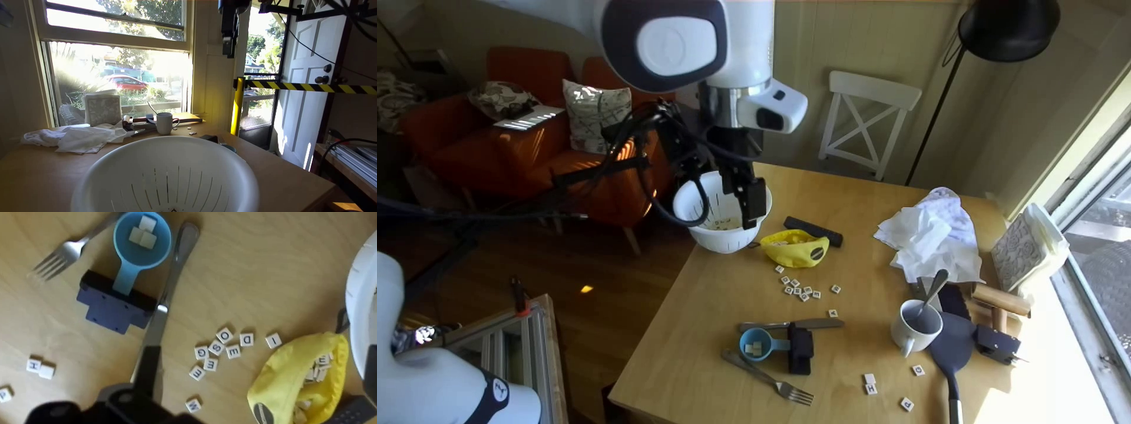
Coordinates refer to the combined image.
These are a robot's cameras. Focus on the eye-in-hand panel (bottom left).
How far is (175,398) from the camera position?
0.573m

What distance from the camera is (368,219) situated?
0.483m

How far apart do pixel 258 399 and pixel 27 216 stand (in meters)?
0.389

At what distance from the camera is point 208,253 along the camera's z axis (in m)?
0.501

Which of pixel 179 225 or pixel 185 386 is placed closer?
pixel 179 225

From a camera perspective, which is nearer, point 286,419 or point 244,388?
point 286,419

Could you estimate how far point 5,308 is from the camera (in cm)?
52.1

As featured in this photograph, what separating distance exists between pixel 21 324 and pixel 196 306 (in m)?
0.244

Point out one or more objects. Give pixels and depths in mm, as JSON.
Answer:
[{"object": "blue spoon", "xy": [136, 258], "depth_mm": 475}, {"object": "letter blocks", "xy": [140, 235], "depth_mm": 481}]

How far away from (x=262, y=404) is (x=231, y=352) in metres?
0.085

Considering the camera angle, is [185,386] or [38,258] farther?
[185,386]

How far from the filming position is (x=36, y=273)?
505 millimetres

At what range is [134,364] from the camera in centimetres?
55.3

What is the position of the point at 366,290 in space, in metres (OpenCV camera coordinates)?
(0.171, -0.027, 0.361)

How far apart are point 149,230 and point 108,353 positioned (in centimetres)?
18.7

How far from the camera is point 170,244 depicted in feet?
1.524

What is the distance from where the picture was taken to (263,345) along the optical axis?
54.6 cm

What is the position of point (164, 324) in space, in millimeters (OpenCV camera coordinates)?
(-34, 10, 533)
